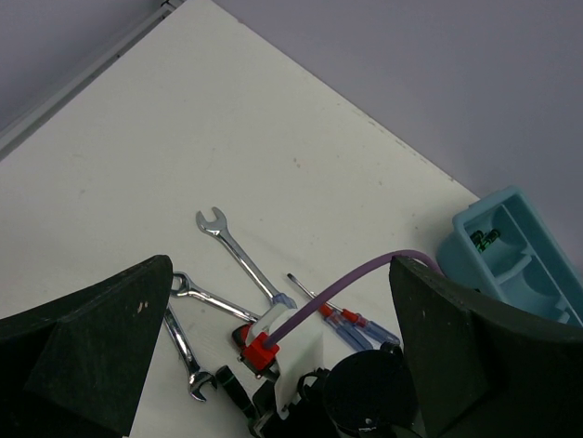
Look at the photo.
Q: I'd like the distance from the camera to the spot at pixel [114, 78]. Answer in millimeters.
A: About 495 mm
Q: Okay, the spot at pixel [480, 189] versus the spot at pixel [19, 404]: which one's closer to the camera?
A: The spot at pixel [19, 404]
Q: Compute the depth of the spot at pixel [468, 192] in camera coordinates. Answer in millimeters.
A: About 827 mm
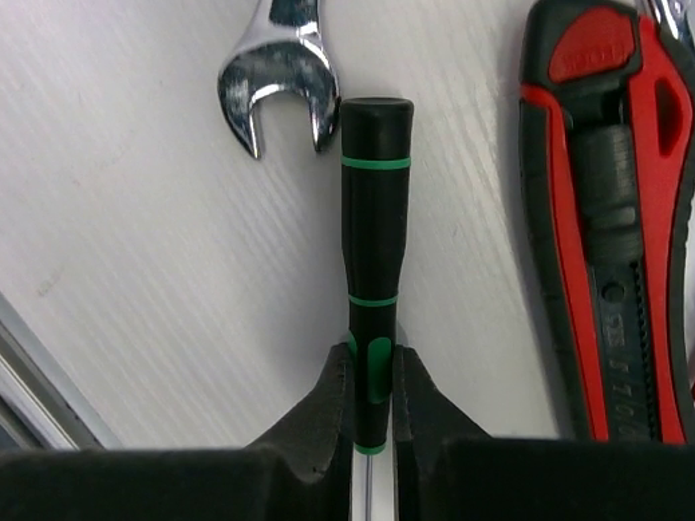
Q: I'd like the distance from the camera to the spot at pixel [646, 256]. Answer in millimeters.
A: About 115 mm
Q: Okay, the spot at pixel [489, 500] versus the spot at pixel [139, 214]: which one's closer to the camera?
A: The spot at pixel [489, 500]
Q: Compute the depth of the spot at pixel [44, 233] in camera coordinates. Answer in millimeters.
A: About 140 mm
